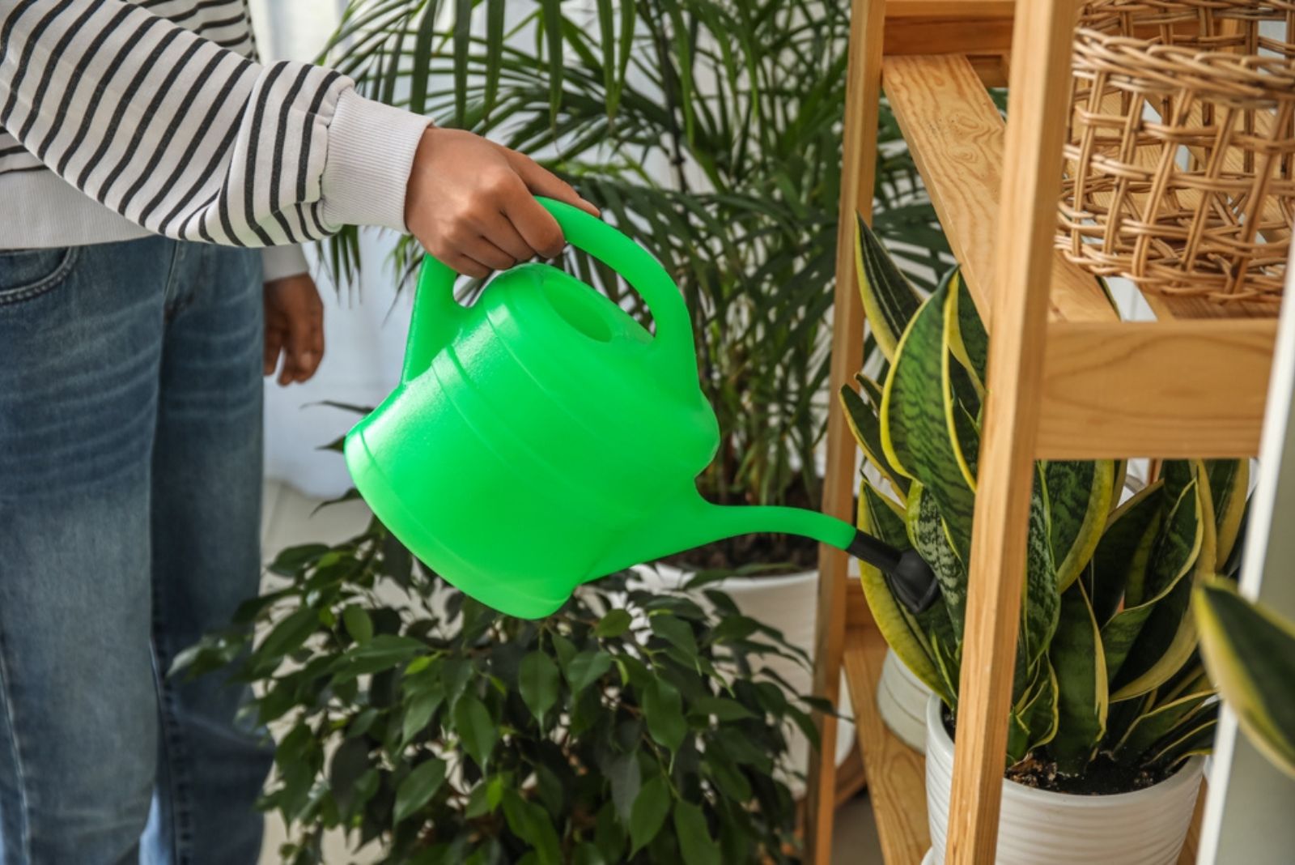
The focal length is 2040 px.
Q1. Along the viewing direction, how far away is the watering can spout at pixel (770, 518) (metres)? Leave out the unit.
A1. 1.220

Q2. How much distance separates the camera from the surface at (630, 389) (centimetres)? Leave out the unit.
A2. 116.2

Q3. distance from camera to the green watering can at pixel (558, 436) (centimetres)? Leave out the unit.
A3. 115.5

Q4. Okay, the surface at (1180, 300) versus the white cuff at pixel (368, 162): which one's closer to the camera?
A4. surface at (1180, 300)

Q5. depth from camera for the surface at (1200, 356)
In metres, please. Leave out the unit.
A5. 1.034

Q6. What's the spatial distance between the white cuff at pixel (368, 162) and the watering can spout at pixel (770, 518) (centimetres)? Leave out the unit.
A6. 34.4

